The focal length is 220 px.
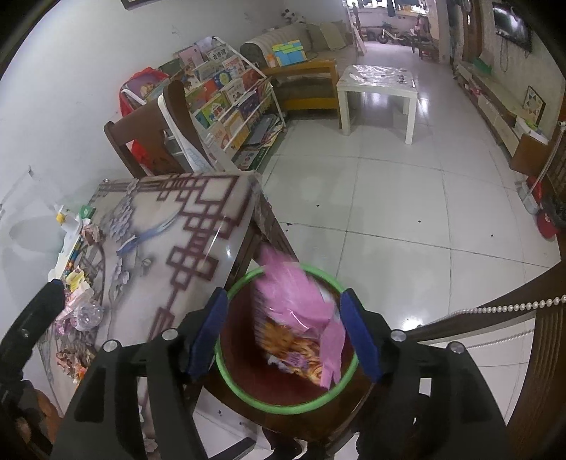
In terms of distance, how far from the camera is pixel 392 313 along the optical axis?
86.2 cm

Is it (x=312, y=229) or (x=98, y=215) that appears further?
(x=312, y=229)

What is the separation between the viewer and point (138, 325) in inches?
11.83

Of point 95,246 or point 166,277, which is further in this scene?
point 95,246

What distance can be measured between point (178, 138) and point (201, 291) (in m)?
0.331

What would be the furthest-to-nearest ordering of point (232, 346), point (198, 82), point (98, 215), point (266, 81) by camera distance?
point (266, 81) → point (198, 82) → point (98, 215) → point (232, 346)

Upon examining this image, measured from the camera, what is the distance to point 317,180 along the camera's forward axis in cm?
136.4

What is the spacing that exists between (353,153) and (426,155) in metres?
0.555

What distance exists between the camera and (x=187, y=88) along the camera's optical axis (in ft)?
3.137

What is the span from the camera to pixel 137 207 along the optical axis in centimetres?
48.2

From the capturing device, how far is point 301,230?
1.210m

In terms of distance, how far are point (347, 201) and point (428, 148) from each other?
858mm

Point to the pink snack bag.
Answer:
(300, 318)

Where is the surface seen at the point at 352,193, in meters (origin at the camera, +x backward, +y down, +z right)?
(-1.239, -0.272, 0.417)

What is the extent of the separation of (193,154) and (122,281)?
0.318 m

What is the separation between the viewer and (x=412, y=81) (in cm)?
102.6

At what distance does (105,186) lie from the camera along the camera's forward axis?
687 millimetres

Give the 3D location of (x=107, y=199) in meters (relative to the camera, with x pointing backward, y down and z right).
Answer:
(-0.603, -0.145, -0.647)
